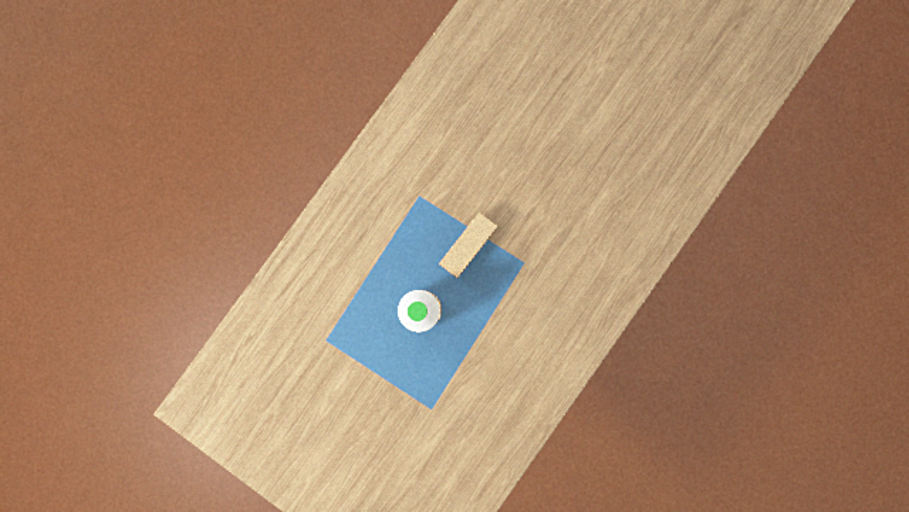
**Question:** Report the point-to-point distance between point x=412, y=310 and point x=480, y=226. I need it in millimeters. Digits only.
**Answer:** 200

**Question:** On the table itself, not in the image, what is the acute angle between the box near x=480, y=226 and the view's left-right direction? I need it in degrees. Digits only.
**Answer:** 52

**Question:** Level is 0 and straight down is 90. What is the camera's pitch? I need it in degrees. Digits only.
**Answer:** 86

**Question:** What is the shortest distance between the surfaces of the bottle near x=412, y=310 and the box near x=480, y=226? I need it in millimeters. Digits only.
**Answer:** 46

